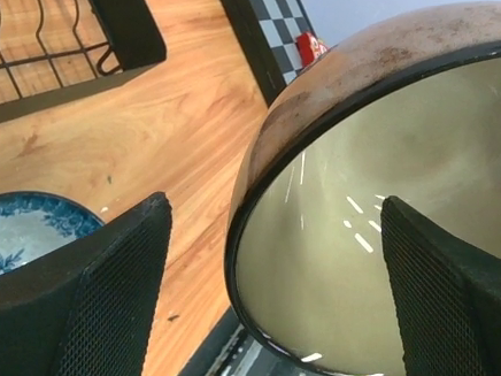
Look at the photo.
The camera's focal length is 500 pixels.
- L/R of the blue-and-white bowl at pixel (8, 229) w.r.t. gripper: Left.
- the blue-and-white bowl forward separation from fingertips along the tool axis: 3.3 cm.
